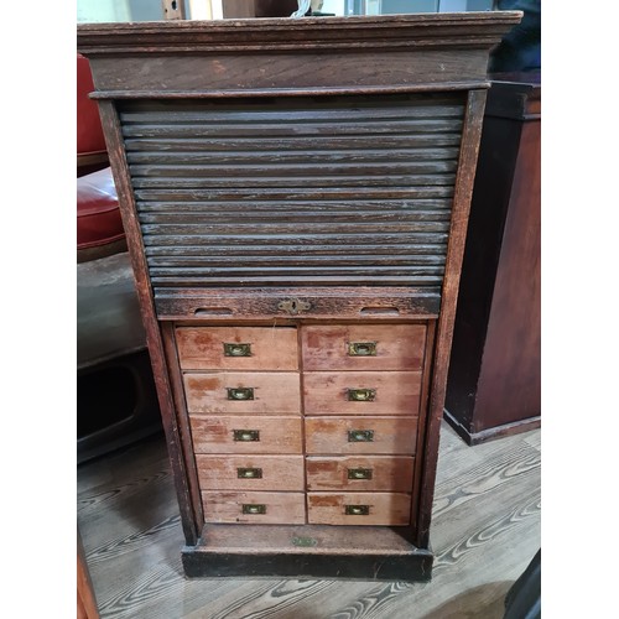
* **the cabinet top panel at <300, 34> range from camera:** 1.414 meters
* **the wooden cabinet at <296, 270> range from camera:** 1.635 meters
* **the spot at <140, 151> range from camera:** 1.534 meters
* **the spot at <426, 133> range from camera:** 1.504 meters
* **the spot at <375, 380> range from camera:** 1.768 meters
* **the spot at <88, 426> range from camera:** 2.397 meters
